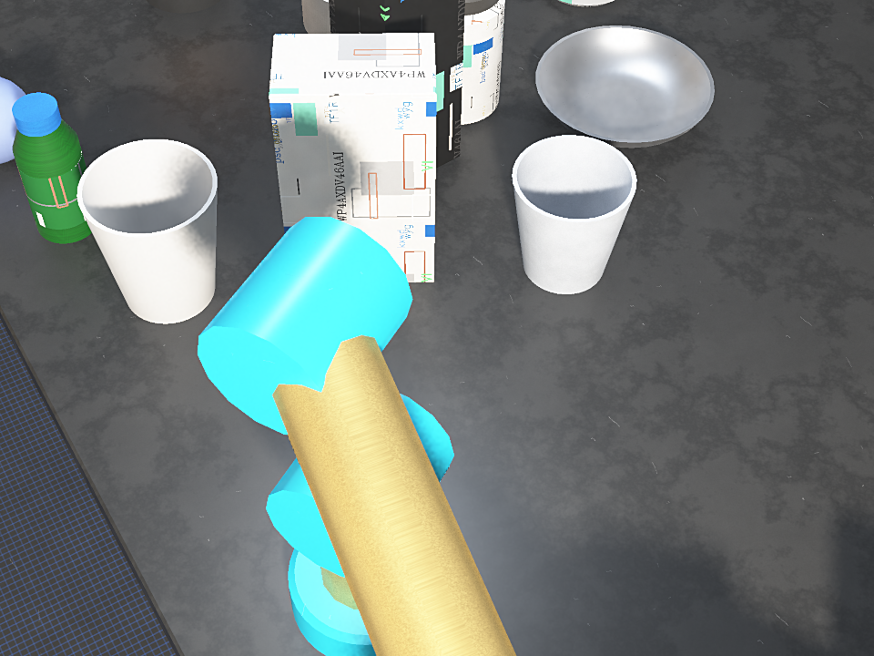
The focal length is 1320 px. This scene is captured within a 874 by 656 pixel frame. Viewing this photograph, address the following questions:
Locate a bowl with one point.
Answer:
(625, 86)

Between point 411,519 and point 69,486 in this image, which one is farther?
point 69,486

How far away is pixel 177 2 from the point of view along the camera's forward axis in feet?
3.678

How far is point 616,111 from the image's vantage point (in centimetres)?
105.0

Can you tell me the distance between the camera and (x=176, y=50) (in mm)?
1098

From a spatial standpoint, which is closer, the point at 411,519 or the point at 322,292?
the point at 411,519

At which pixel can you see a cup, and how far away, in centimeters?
(570, 192), 94.0 centimeters

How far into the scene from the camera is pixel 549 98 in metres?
1.038

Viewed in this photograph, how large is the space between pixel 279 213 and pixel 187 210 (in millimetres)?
87

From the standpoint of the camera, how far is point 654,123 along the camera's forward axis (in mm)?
1042

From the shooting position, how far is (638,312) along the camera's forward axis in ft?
3.029

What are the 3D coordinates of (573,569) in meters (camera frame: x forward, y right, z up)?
(0.794, 0.082, -0.146)

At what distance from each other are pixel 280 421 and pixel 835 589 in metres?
0.380

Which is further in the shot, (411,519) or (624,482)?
(624,482)

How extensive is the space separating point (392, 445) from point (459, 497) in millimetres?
279

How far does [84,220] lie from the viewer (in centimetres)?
95.1

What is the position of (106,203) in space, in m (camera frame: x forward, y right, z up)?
(0.886, -0.223, 0.084)

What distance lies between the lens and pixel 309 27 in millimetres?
1104

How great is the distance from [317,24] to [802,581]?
596 millimetres
